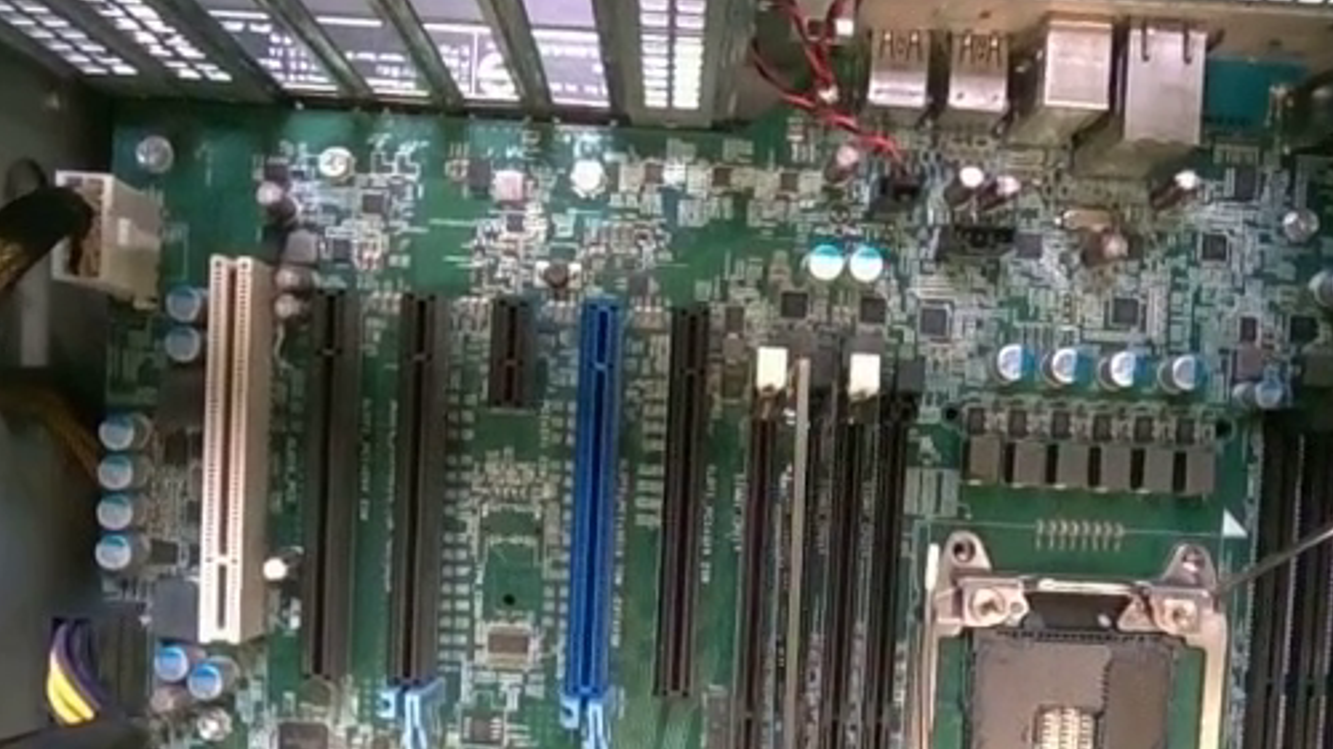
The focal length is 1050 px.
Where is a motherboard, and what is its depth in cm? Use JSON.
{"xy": [582, 483], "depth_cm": 23.8}
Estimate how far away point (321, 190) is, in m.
0.243
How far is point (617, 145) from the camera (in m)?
0.245
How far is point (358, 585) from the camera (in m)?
0.247
